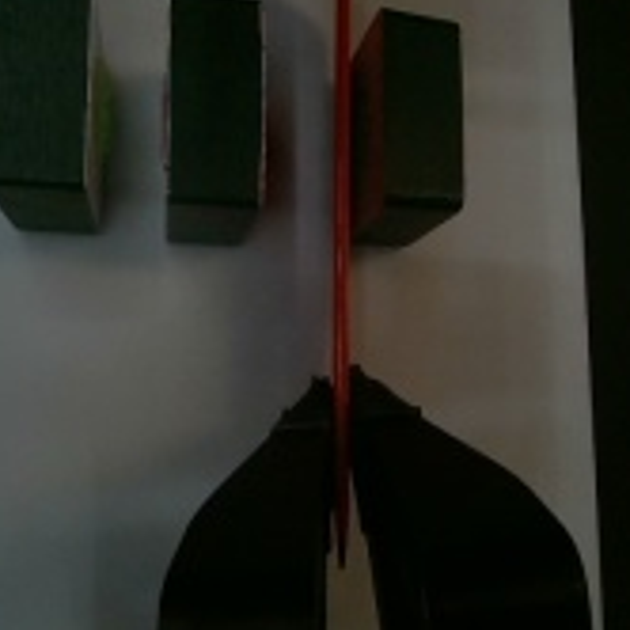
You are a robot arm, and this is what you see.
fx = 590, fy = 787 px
How far does the camera sit from the spot at pixel (13, 275)?
=> I'd estimate 127 mm.
Depth reading at the spot at pixel (294, 624)?
=> Around 70 mm.
How far does the spot at pixel (28, 514) lie from the point of view of this shot?
=> The camera is 125 mm from the spot at pixel (28, 514).
Quick sanity check: the spot at pixel (278, 332) more than 240 mm out from the camera?
=> no
